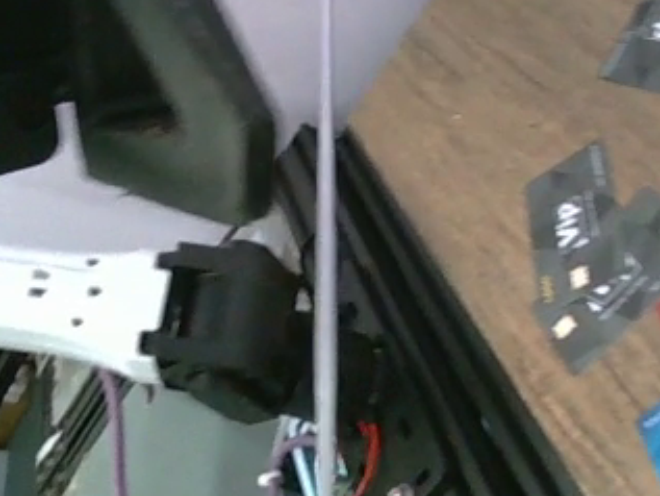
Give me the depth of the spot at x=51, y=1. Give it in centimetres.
14.5 centimetres.
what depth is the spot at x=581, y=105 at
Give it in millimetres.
456 millimetres.
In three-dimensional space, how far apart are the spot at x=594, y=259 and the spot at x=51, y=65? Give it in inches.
12.5 inches.
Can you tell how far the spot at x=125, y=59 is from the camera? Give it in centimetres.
14.3 centimetres.
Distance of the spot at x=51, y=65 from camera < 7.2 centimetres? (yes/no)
No.
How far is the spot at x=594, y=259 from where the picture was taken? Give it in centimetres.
40.8 centimetres.
